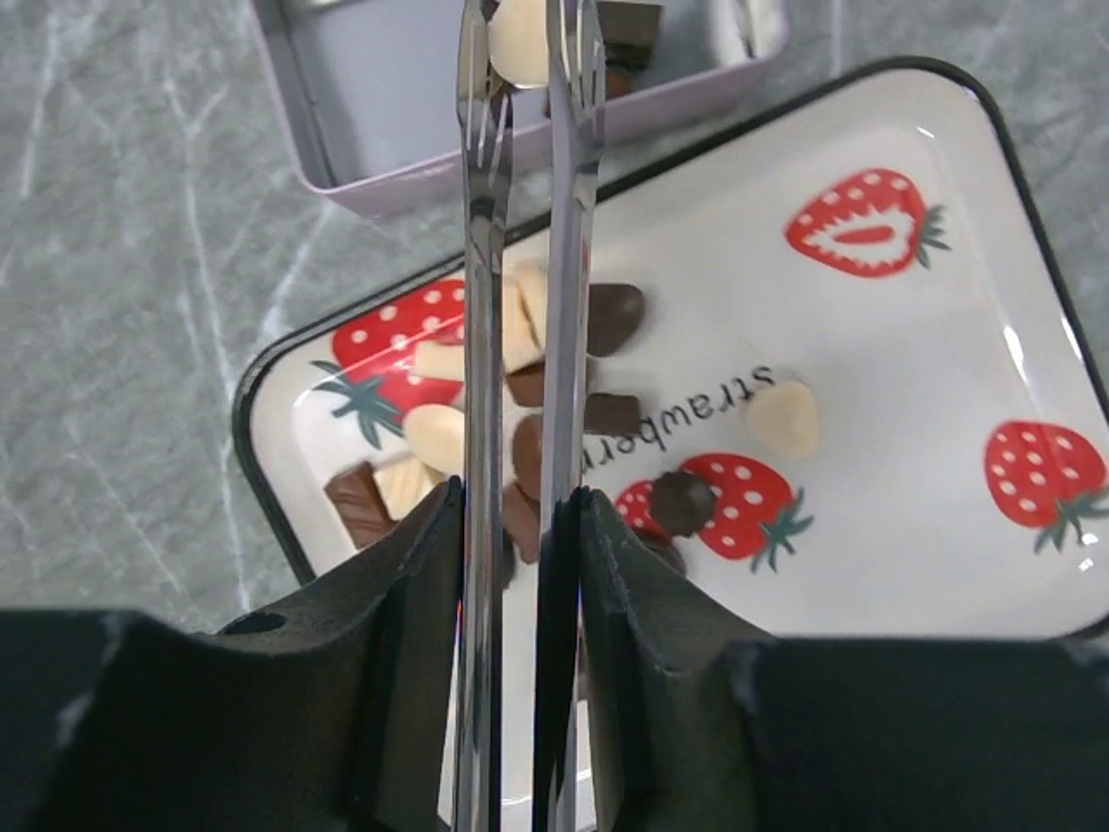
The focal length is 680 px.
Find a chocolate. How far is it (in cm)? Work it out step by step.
Position in the image: (683, 501)
Endpoints: (658, 478), (704, 525)
Apparent span = sqrt((704 - 658)^2 + (525 - 478)^2) = 66 px
Actual span: about 2.8 cm
Depth = focal length * actual span / apparent span = 680 * 2.8 / 66 = 28.8 cm
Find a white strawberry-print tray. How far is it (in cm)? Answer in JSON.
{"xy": [849, 247], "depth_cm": 29.5}
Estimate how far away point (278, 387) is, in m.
0.30
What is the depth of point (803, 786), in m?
0.03
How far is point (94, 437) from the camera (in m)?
0.32
